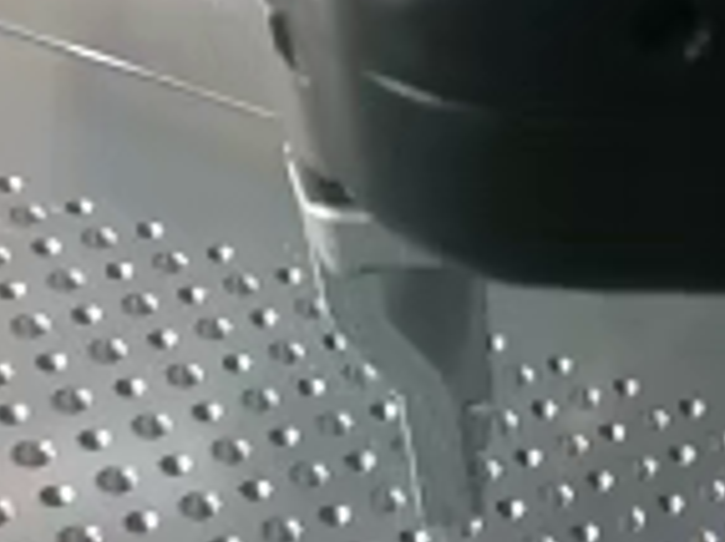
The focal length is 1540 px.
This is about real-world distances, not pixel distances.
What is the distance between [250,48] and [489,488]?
20.1 centimetres

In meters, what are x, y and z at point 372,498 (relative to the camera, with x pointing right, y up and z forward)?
(0.002, -0.057, 0.387)

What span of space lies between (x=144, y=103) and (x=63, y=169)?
0.042 metres

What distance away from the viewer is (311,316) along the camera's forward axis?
442 millimetres

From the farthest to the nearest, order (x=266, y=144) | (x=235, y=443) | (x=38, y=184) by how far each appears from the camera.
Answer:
(x=266, y=144), (x=38, y=184), (x=235, y=443)

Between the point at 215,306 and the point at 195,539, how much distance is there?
0.270ft

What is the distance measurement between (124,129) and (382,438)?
141mm

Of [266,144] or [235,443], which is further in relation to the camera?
[266,144]

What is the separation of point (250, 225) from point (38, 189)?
0.058 m

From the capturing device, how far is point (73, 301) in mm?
424

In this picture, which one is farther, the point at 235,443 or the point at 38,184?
the point at 38,184

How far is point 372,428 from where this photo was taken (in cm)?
40.4

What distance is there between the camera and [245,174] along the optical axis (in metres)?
0.478

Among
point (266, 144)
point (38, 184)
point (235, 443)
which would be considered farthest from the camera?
point (266, 144)

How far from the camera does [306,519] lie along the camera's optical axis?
0.377 m

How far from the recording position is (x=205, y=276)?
0.439 meters

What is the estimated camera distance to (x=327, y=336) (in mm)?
430

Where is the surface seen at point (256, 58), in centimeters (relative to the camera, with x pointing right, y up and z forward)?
(-3.3, 6.9, 52.6)

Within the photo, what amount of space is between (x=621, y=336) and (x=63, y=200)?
161 millimetres

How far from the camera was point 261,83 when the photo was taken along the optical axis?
516 millimetres

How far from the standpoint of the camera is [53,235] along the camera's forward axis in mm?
443

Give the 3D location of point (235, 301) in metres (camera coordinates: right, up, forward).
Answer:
(-0.034, -0.009, 0.434)
